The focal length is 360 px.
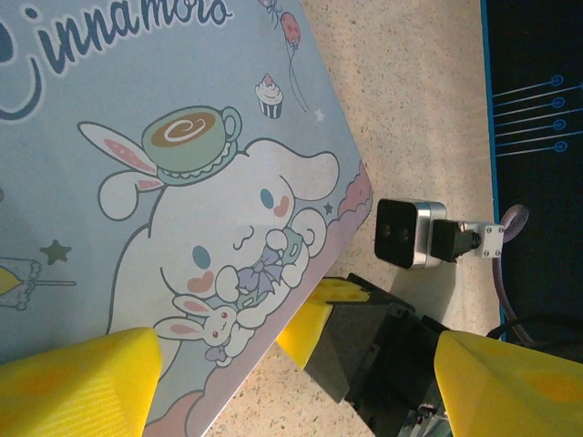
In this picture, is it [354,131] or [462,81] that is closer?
[354,131]

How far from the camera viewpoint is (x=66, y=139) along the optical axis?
0.270 ft

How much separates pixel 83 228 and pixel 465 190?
51.8 cm

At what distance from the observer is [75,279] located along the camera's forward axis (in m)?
0.083

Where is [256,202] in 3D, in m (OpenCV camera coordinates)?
(-0.012, -0.005, 0.124)

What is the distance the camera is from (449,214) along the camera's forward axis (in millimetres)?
457

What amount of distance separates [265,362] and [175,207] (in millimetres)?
159

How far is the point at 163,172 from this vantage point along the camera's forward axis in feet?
0.323

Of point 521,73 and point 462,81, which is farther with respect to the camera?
point 521,73

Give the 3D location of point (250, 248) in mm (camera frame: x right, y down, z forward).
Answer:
(-14, 11, 122)

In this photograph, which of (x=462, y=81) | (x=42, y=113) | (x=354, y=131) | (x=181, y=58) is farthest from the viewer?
(x=462, y=81)

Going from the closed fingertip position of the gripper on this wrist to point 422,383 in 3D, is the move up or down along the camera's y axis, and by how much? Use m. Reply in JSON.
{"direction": "down", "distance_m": 0.049}

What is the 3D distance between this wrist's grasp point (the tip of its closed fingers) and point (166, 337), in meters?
0.038

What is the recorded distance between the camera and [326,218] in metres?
0.155

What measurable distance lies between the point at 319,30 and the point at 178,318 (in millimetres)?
258

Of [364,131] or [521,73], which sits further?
[521,73]

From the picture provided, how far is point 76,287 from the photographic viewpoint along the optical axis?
8.4 centimetres

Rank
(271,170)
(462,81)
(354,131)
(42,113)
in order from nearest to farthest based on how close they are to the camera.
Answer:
(42,113) → (271,170) → (354,131) → (462,81)

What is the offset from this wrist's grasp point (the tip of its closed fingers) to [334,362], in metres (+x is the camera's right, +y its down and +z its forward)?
(0.021, 0.040, 0.087)

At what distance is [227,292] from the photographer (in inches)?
4.52

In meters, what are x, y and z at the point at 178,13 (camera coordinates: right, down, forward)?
(-0.033, -0.060, 0.103)

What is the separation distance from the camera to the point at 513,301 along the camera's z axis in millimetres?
641

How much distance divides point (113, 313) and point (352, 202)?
113 mm

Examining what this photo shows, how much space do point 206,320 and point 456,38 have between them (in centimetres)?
56.0

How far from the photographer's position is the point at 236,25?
0.386 feet

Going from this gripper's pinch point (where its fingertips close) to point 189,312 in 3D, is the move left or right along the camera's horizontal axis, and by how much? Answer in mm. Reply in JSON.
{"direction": "left", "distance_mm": 31}
